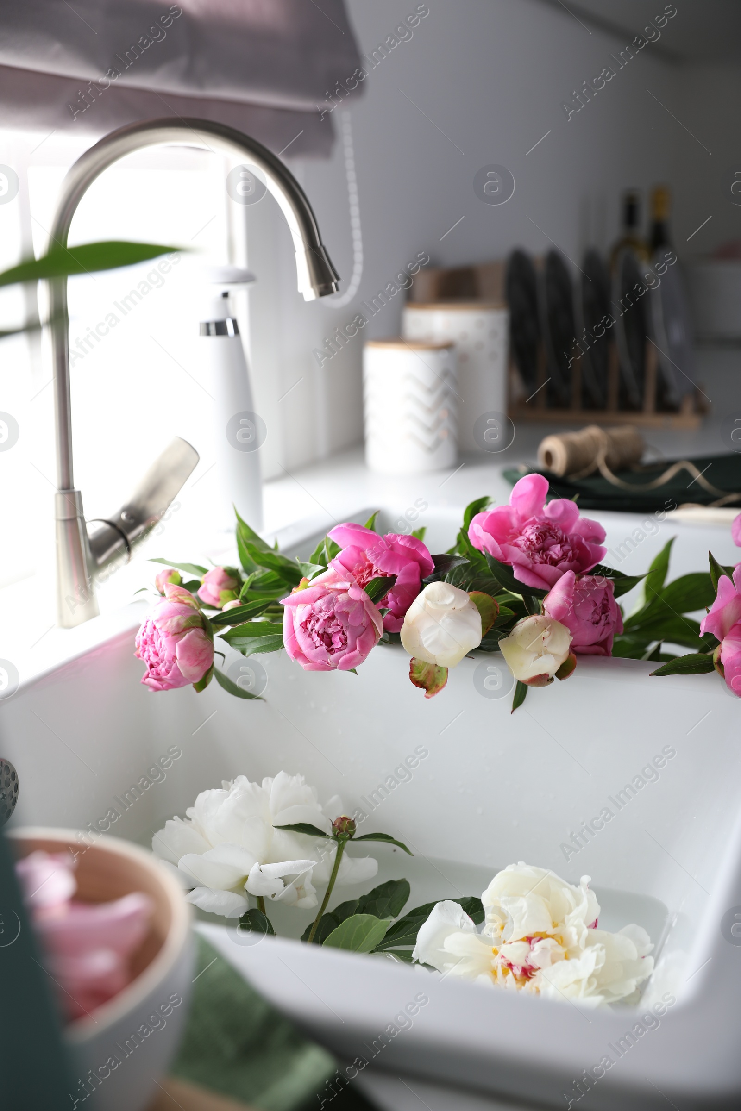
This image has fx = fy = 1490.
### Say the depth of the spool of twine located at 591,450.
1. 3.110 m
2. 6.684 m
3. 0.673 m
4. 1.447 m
4.

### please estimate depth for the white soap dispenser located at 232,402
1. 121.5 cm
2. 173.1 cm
1.

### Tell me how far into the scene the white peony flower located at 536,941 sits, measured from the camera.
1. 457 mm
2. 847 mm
2.

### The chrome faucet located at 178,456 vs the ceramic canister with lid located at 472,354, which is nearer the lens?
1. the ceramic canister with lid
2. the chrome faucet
2.

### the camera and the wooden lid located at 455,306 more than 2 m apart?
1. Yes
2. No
2.

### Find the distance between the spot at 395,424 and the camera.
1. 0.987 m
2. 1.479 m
2.

